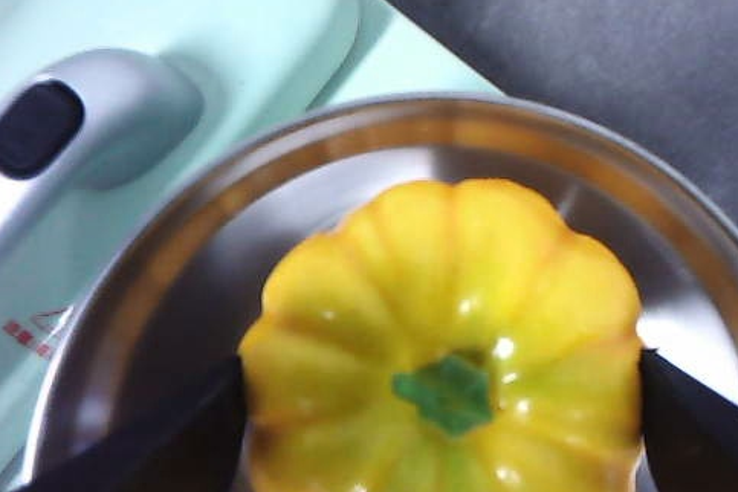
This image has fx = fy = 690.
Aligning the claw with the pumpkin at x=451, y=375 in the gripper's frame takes 0.001m right and 0.012m up.
